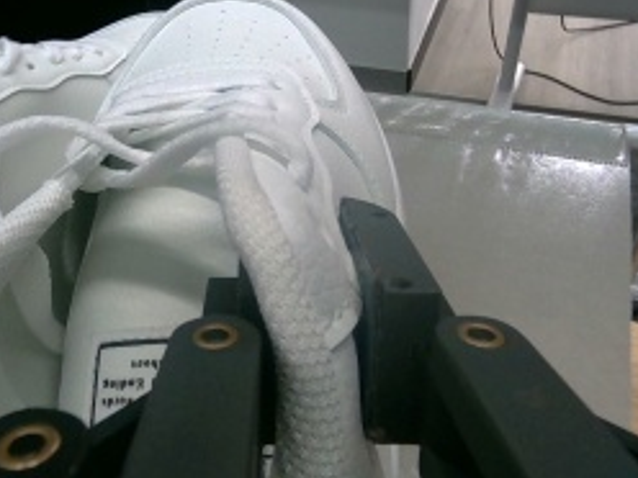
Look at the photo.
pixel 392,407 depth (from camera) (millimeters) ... 79
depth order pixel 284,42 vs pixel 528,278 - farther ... pixel 528,278
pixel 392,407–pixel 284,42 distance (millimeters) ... 122
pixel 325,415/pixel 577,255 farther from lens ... pixel 577,255
